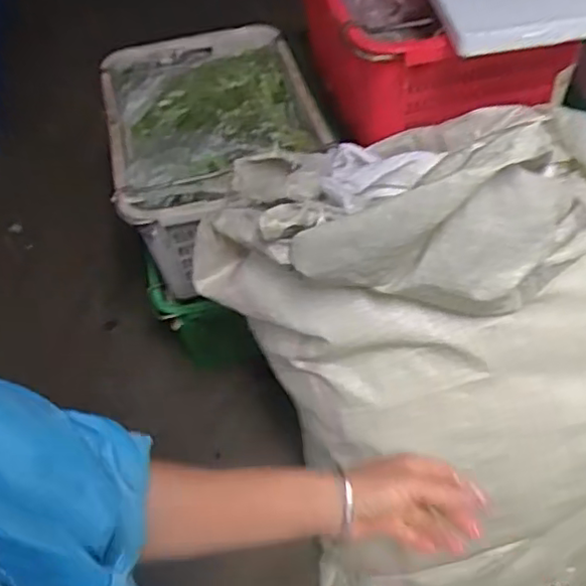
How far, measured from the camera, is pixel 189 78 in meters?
1.39

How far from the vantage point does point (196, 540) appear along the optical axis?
475 mm

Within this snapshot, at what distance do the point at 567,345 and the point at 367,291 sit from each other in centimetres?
32.1

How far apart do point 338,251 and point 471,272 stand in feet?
0.54

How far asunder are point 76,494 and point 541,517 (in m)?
0.97

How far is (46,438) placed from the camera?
0.29 meters

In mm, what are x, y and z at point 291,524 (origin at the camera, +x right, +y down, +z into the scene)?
(-1, 171, 484)

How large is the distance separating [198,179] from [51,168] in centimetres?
102.9

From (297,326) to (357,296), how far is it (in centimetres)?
10.0

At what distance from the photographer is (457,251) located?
757 millimetres

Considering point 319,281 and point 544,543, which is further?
point 544,543

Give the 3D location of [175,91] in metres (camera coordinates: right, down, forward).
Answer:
(-0.243, -0.421, 1.370)

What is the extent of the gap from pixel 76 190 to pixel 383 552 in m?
1.43

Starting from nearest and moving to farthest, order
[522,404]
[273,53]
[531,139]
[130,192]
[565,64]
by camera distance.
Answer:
[531,139], [522,404], [565,64], [130,192], [273,53]

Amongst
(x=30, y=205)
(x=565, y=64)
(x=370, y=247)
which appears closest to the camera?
(x=370, y=247)

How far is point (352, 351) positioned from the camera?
0.93 meters

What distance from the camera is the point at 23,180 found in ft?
6.72

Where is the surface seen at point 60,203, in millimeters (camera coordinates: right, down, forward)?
(-701, -270, 2011)

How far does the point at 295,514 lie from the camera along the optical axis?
19.01 inches

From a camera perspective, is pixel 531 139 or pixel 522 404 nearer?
pixel 531 139

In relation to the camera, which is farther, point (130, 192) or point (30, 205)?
point (30, 205)

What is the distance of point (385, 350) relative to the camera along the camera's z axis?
0.92 meters

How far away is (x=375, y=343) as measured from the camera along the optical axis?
902mm
